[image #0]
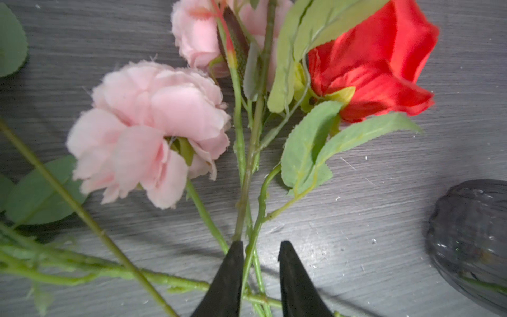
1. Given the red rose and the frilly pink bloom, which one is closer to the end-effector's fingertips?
The frilly pink bloom
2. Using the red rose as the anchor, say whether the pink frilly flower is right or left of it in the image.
Left
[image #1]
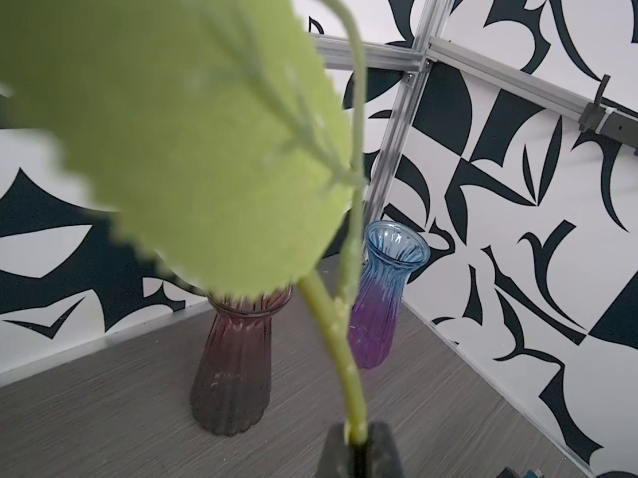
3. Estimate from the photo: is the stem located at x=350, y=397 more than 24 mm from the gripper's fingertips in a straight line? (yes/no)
No
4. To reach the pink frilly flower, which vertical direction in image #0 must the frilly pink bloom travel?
Up
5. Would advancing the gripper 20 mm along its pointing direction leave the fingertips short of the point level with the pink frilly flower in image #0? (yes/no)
Yes
